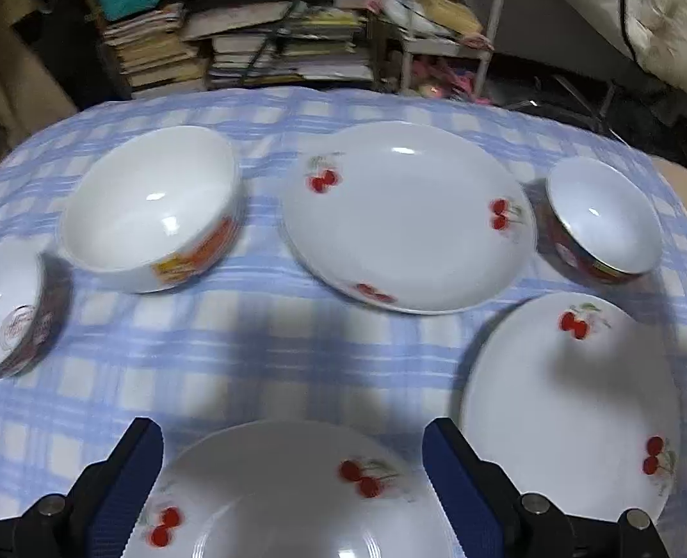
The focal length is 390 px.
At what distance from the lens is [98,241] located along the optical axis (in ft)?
0.825

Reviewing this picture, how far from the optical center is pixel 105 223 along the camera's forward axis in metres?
0.259

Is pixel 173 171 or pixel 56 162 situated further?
pixel 56 162

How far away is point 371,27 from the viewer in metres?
0.859

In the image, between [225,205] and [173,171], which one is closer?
[225,205]

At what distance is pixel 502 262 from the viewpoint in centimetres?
27.1

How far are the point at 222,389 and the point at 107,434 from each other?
8.7 cm

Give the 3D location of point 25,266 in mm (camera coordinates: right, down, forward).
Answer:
(-238, -16, 228)

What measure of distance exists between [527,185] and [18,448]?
1.549 feet

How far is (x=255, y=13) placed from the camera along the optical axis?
79.4 centimetres

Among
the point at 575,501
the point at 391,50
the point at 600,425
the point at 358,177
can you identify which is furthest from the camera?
the point at 391,50

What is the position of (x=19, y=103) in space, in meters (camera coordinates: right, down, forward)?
(-0.808, -0.493, 0.689)

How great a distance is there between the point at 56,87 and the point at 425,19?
877 millimetres

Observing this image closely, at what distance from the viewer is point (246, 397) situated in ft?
0.745

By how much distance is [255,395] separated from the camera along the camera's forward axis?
228 millimetres

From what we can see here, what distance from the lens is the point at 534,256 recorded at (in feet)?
0.949

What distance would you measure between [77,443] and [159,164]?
0.215 metres

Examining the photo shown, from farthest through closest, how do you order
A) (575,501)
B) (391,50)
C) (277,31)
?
(391,50)
(277,31)
(575,501)

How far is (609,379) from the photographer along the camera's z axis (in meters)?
0.241

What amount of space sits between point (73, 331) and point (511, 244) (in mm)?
331

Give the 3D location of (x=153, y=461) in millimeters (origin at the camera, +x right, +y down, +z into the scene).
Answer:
(-50, 48, 88)

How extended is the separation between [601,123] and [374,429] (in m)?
1.111

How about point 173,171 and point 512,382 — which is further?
point 173,171
